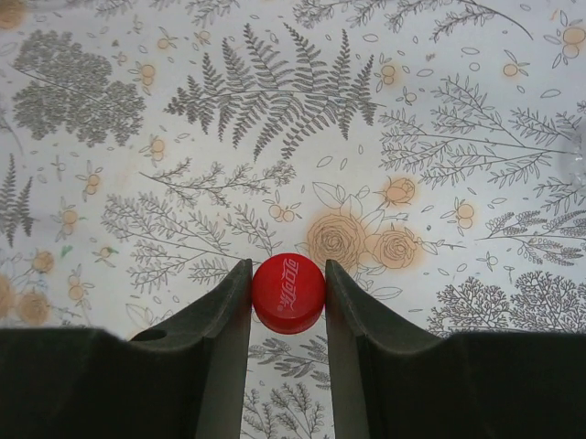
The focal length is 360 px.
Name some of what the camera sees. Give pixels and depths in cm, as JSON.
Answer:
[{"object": "small red bottle cap", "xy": [288, 294], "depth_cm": 13.8}]

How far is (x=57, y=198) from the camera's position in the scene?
0.947 feet

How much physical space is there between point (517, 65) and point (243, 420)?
1.014 feet

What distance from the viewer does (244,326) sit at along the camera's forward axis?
0.116m

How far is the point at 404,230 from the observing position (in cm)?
24.3

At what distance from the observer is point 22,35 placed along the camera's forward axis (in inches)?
11.66

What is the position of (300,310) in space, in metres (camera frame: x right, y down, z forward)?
(0.003, 0.033, 0.138)

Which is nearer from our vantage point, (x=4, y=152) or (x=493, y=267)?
(x=493, y=267)

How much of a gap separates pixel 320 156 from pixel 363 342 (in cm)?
19.5

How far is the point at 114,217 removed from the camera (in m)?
0.280

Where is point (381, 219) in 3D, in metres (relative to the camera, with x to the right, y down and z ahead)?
(0.060, -0.003, 0.246)

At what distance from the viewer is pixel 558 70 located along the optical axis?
228 millimetres

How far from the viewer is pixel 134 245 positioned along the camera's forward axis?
0.276 metres

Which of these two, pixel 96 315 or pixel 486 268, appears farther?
pixel 96 315

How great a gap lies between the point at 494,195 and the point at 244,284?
0.633 ft

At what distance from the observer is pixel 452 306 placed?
0.237 metres

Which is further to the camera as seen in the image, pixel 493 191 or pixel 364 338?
pixel 493 191

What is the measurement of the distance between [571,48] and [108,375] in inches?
11.88
